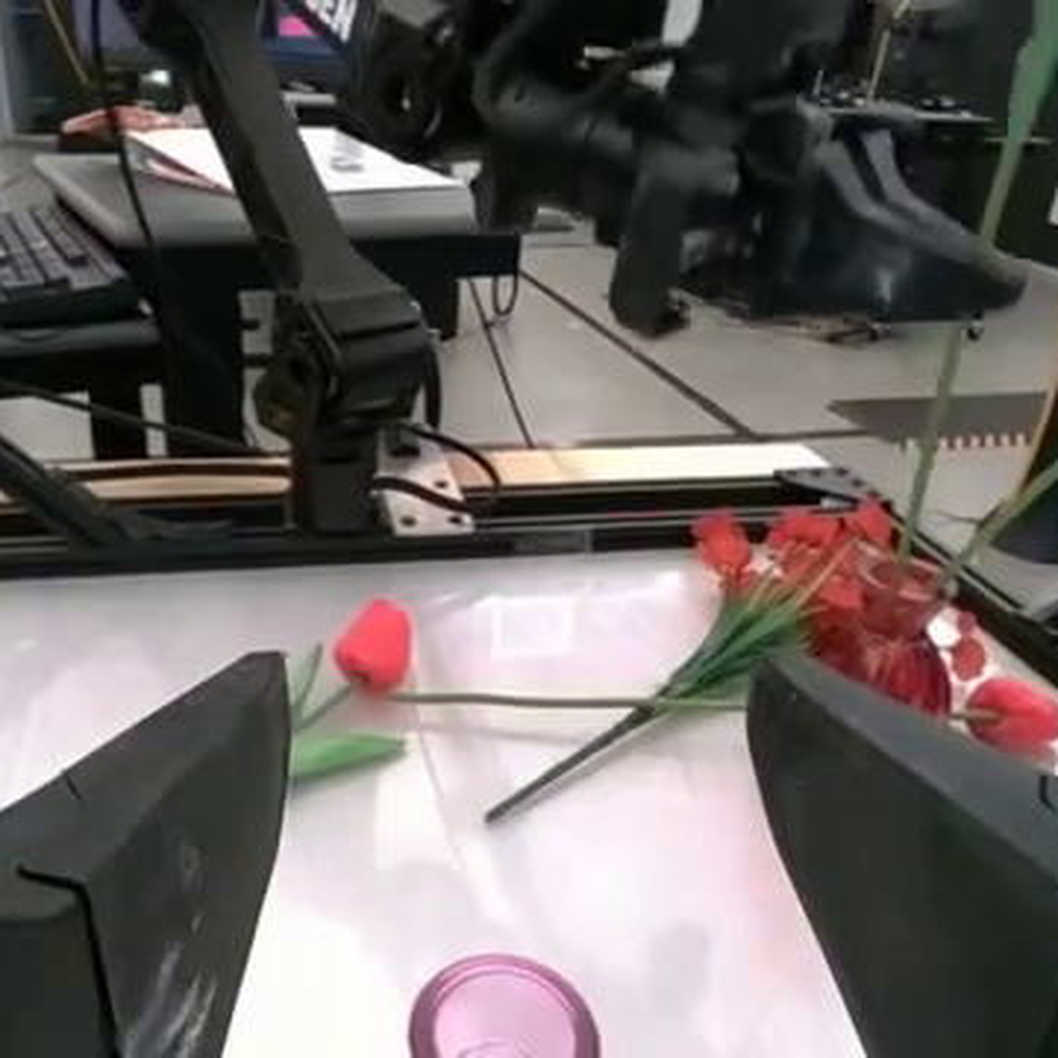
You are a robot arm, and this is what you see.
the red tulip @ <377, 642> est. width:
3.6 centimetres
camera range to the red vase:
37.7 centimetres
